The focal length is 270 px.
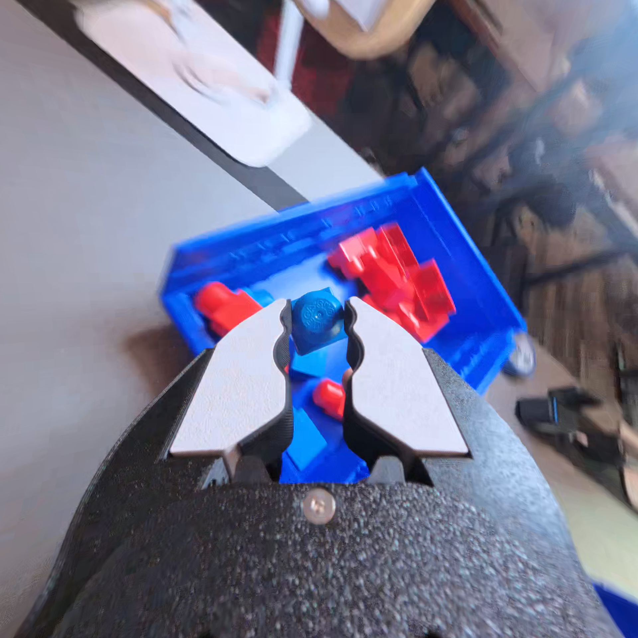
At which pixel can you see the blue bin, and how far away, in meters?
[293, 238], 0.230 meters

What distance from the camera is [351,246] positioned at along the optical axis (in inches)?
12.16

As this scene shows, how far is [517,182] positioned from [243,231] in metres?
2.03

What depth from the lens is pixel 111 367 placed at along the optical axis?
209 mm

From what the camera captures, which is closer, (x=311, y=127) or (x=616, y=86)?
(x=311, y=127)

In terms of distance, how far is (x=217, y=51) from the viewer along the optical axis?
346mm

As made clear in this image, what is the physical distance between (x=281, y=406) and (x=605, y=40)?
4.644ft

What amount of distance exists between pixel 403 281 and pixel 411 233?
0.275ft

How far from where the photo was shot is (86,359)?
0.20 m

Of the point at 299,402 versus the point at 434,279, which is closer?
the point at 299,402

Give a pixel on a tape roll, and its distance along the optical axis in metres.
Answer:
[523,359], 0.498 metres

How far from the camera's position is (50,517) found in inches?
6.81

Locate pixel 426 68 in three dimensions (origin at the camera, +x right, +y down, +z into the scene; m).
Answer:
(0.922, -2.155, 2.304)

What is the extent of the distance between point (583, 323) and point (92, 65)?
321.3cm

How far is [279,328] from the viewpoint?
0.343ft

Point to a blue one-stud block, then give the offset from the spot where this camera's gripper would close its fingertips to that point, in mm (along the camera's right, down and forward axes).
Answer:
[317, 321], offset (0, 10, -11)

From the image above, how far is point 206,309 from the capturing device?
20.0cm

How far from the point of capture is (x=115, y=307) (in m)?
0.22

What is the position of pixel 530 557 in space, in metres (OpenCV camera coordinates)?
(0.037, 0.041, 0.046)
